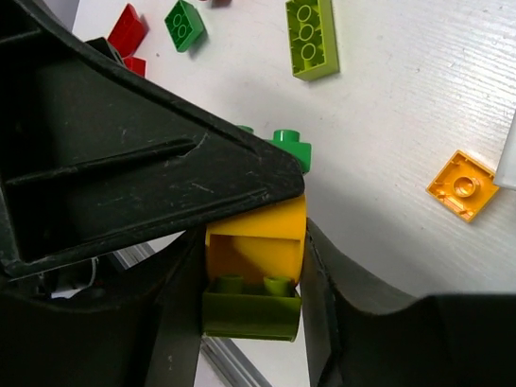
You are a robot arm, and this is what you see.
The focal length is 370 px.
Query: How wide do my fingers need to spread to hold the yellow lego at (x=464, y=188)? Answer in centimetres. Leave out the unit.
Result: 3.1
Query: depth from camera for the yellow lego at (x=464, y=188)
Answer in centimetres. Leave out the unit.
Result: 22.5
